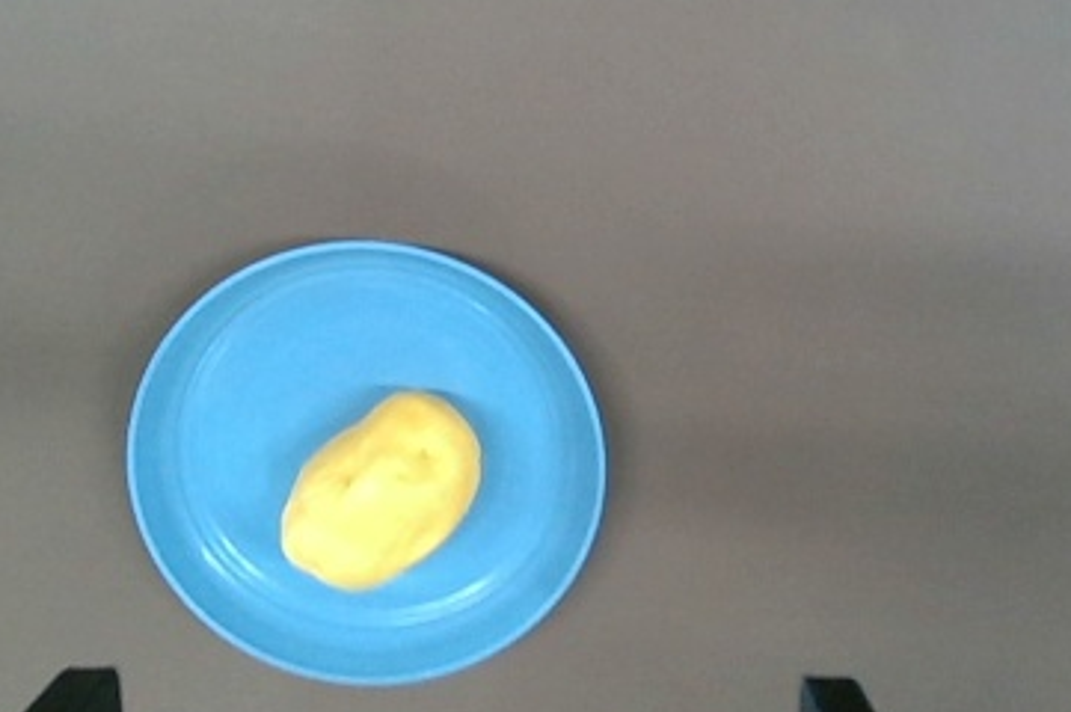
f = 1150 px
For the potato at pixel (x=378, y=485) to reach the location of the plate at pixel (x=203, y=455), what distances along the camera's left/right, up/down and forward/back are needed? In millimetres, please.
81 millimeters to the left, 6 millimeters up, 38 millimeters forward
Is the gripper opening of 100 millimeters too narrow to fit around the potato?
no
